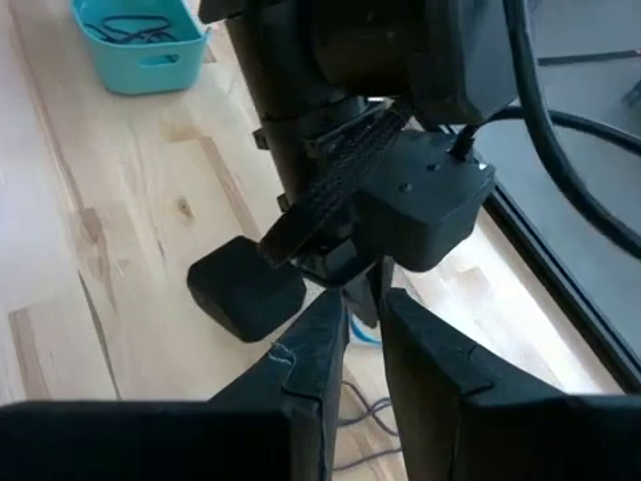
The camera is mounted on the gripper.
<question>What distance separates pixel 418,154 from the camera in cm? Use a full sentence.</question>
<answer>Pixel 418,154 appears at a camera distance of 20.2 cm.</answer>
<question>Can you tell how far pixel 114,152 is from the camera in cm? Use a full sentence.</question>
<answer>The camera's distance to pixel 114,152 comes out to 35.4 cm.</answer>
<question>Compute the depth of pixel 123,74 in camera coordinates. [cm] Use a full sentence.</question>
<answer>Pixel 123,74 sits 36.3 cm from the camera.</answer>
